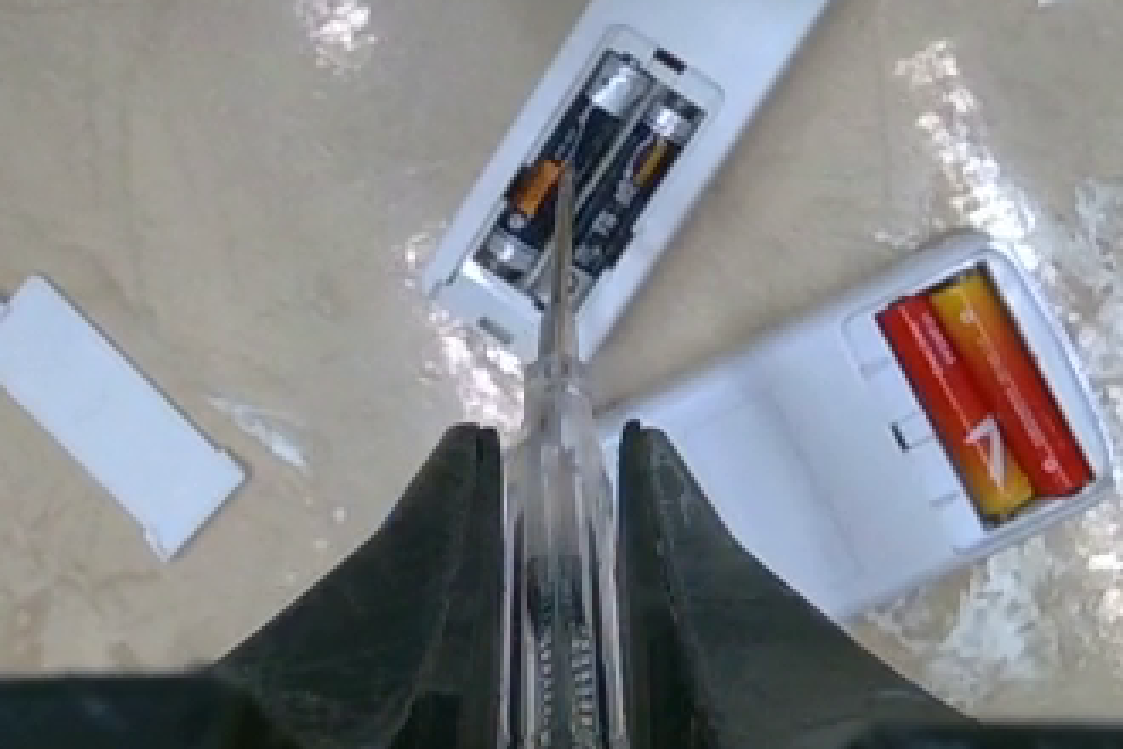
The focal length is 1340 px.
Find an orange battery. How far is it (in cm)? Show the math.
Pixel: (971, 311)
Edge pixels: (955, 284), (1072, 492)
Size in pixels = √((1072 − 955)² + (492 − 284)²) = 239 px
Actual size ≈ 4.3 cm
Distance from the camera = focal length × actual size ÷ size in pixels = 1340 × 4.3 ÷ 239 = 24.1 cm
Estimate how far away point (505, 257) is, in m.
0.243
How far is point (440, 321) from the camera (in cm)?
26.7
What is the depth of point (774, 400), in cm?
24.3
